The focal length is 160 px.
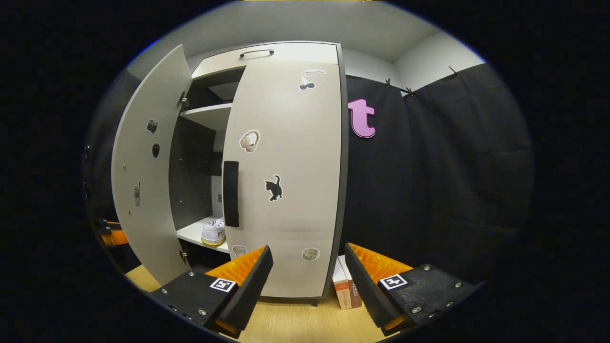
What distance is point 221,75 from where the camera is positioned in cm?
38.3

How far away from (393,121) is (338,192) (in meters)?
0.959

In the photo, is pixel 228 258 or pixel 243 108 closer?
pixel 243 108

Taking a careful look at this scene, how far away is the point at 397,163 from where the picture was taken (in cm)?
90.7

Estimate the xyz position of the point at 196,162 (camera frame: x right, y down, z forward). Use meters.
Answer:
(-0.455, -0.062, 0.505)

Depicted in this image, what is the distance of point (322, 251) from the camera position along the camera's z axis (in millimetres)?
334

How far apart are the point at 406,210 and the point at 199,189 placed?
1.246 meters

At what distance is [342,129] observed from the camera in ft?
1.073

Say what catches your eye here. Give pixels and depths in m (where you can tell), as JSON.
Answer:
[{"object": "wooden floor", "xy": [295, 324]}, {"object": "small orange-and-white box", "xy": [344, 283]}, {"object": "white shoe", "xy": [213, 232], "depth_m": 0.401}]

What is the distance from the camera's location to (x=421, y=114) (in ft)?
2.634

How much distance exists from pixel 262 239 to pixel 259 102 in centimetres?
36.5

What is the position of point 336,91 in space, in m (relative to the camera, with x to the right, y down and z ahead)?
(0.076, -0.240, 0.323)

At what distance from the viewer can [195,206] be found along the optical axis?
500mm

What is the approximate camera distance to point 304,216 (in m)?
0.324

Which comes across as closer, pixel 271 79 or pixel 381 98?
pixel 271 79

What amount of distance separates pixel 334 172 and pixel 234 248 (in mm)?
328

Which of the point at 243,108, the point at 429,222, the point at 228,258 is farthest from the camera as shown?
the point at 429,222

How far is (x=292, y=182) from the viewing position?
31.7 centimetres
